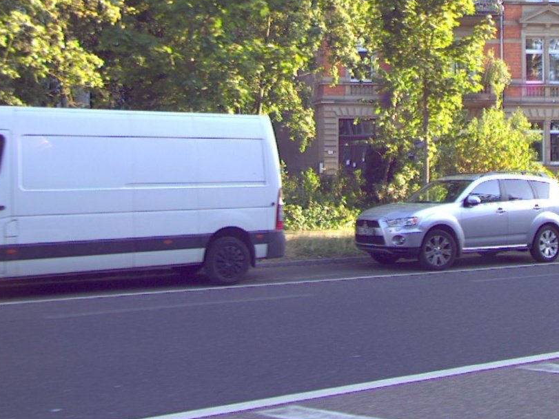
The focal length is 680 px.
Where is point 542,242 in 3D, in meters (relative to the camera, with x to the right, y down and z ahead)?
(5.08, 0.61, 13.03)

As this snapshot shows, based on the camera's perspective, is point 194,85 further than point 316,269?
Yes

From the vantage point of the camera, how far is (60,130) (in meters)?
8.97

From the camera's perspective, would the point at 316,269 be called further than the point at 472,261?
No

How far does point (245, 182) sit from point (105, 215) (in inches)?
83.0

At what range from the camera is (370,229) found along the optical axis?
1208 cm

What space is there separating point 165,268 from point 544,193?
7.36 m

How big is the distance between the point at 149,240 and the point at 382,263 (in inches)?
173

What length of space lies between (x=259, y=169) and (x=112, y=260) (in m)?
2.48

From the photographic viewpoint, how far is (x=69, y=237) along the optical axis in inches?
353

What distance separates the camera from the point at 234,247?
1003 cm

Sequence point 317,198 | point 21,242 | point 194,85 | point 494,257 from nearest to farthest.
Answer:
point 21,242 < point 194,85 < point 494,257 < point 317,198

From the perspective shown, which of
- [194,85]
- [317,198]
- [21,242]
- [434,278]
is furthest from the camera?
[317,198]

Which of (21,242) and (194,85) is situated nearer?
(21,242)

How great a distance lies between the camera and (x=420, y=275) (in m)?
10.4

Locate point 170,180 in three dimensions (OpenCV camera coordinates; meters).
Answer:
(-1.52, -0.39, 9.58)

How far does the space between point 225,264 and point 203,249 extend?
381mm

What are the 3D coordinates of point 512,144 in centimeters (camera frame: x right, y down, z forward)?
(727, -194, 2086)

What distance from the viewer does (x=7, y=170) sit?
28.2 ft

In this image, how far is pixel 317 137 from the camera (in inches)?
1267

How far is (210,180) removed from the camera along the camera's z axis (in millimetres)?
9860

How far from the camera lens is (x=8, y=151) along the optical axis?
8611 mm

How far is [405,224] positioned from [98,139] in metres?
5.29
